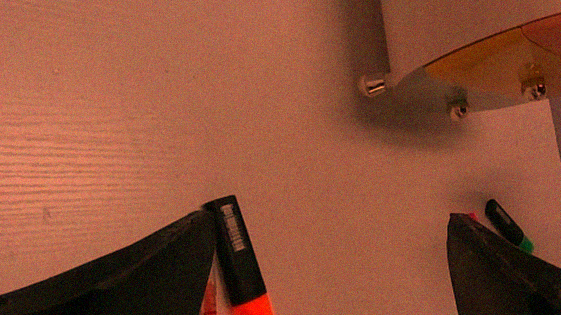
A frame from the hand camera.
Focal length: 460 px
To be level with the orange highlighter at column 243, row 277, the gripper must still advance 2 in.
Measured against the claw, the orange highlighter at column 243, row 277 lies left.
